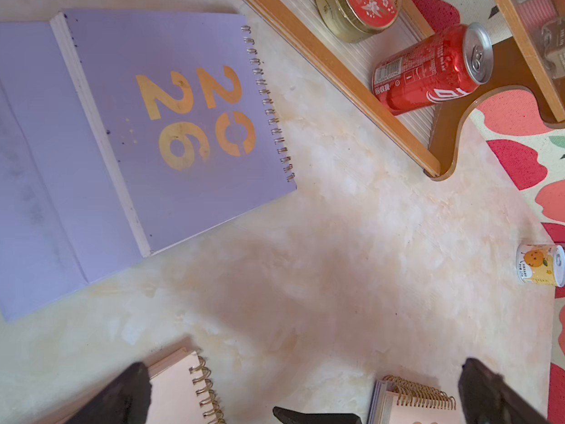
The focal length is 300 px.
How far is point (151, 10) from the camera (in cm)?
23.1
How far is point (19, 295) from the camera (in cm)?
17.2
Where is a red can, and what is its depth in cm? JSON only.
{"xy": [439, 70], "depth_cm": 29.7}
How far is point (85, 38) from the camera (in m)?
0.19
